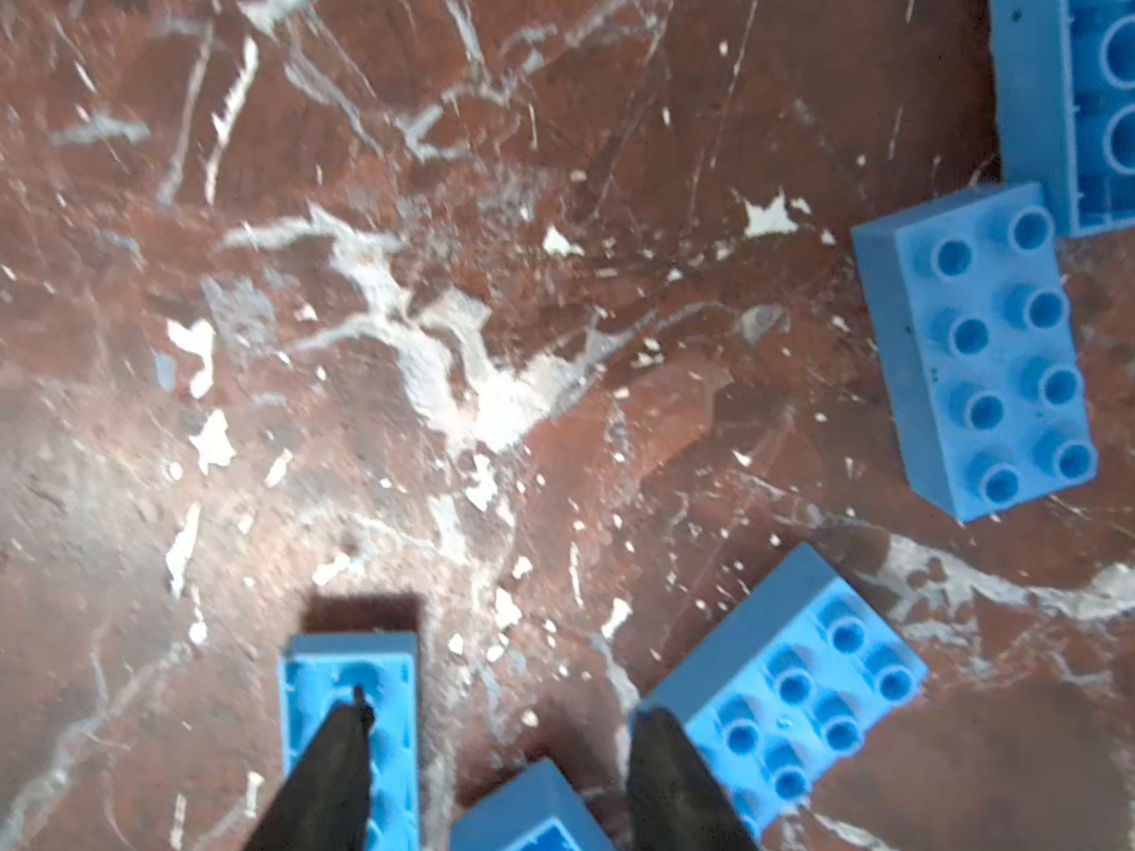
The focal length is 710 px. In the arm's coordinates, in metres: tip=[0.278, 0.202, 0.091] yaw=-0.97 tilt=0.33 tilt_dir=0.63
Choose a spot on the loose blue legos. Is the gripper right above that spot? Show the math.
Loose blue legos: pixel (974, 352)
Going straight down, the gripper lands at: (486, 503)
Gap right in the image: about 0.102 m
Gap up in the image: about 0.039 m
Image right, in the arm's axes = (cos(yaw), sin(yaw)) = (cos(-0.97), sin(-0.97)) = (0.565, -0.825)
Image up, in the arm's axes = (-sin(yaw), cos(yaw)) = (0.825, 0.565)
Move = gap right * image right + gap up * image up = 0.102 * (0.565, -0.825) + 0.039 * (0.825, 0.565) = (0.090, -0.062) m
Goal = tip + move = (0.278, 0.202) + (0.090, -0.062) = (0.368, 0.140) m
Length of the move = sqrt(0.090^2 + (-0.062)^2) = 0.109 m
Lined up (within 0.02 m)? 0.109 >= 0.02, so no
